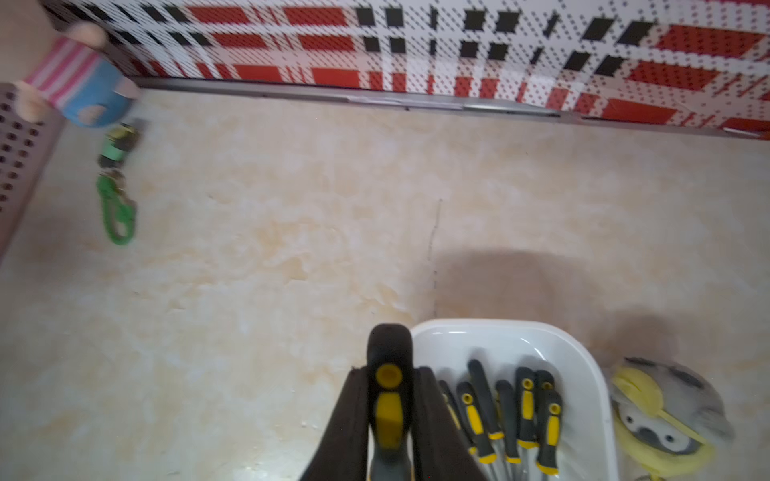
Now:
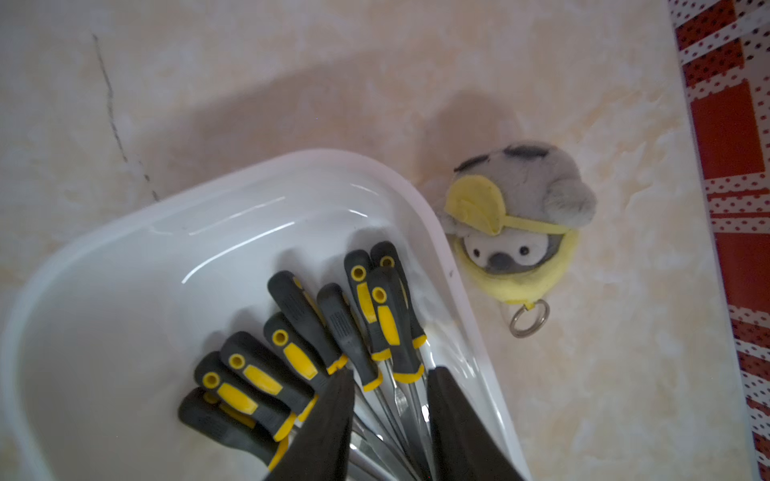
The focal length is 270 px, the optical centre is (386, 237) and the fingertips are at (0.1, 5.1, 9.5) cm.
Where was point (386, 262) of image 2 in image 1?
[546, 386]
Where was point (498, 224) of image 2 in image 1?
[655, 412]
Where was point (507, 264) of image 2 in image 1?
[653, 440]
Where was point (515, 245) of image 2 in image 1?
[663, 431]
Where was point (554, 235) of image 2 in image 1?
[695, 441]
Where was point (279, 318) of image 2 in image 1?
[468, 386]
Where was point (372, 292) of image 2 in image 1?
[546, 403]
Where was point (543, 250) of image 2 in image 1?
[684, 446]
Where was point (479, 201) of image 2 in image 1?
[644, 390]
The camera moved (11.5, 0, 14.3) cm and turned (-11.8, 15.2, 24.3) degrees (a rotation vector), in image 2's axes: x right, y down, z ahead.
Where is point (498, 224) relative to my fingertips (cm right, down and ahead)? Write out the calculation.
In image 1: (655, 412)
Lens distortion: small
Corrected for the turn = (655, 412) rotated by (11.8, -15.2, -24.3) degrees = (555, 239)
Disparity in x = 555 − 498 = 57 px
Pixels from centre = 555 − 386 = 169 px
Depth = (focal length × move right − pixels from centre × move ahead) / disparity = (270 × 11.5 − 169 × 14.3) / 57 = (3105 − 2416.7) / 57 = 688.3 / 57 = 12.1 cm
Right of the camera = (x − centre x) × depth / focal length = (498 − 386) × 12.1 / 270 = 5.0 cm
Down from the camera = (y − centre y) × depth / focal length = (224 − 237) × 12.1 / 270 = -0.6 cm
From the fingertips = (right, down, depth) − fingertips = (5.0, -0.6, 12.1) − (0.1, 5.1, 9.5) = (4.9, -5.7, 2.6) cm
Would closing now pinch that exact spot? no
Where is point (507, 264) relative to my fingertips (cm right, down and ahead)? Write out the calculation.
In image 1: (653, 440)
Lens distortion: small
Corrected for the turn = (653, 440) rotated by (11.8, -15.2, -24.3) degrees = (558, 258)
Disparity in x = 558 − 507 = 51 px
Pixels from centre = 558 − 386 = 172 px
Depth = (focal length × move right − pixels from centre × move ahead) / disparity = (270 × 11.5 − 172 × 14.3) / 51 = (3105 − 2459.6) / 51 = 645.4 / 51 = 12.7 cm
Right of the camera = (x − centre x) × depth / focal length = (507 − 386) × 12.7 / 270 = 5.7 cm
Down from the camera = (y − centre y) × depth / focal length = (264 − 237) × 12.7 / 270 = 1.3 cm
From the fingertips = (right, down, depth) − fingertips = (5.7, 1.3, 12.7) − (0.1, 5.1, 9.5) = (5.6, -3.8, 3.2) cm
Would closing now pinch that exact spot? no
